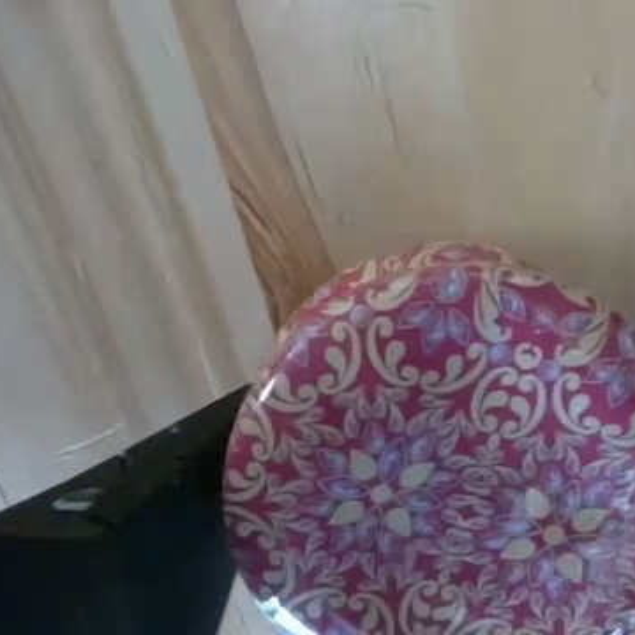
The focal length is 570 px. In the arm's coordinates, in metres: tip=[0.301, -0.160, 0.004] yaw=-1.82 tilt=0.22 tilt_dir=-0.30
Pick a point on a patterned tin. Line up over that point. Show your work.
Patterned tin: at (464, 448)
Where the gripper would land: (441, 422)
Offset right in the picture ~ -0.001 m
Offset up in the picture ~ 0.007 m (as if seen from straight overhead; perspective puts the point's pixel below the landing spot)
Picture right, in the arm's axes = (cos(yaw), sin(yaw)) = (cos(-1.82), sin(-1.82)) = (-0.247, -0.969)
Picture up, in the arm's axes = (-sin(yaw), cos(yaw)) = (0.969, -0.247)
Move = offset right * picture right + offset up * picture up = -0.001 * (-0.247, -0.969) + 0.007 * (0.969, -0.247) = (0.007, -0.001) m
Goal = tip + move = (0.301, -0.160) + (0.007, -0.001) = (0.308, -0.161) m
Distance to move = sqrt(0.007**2 + (-0.001)**2) = 0.007 m
Lined up already (within 0.02 m)? 0.007 < 0.02, so yes
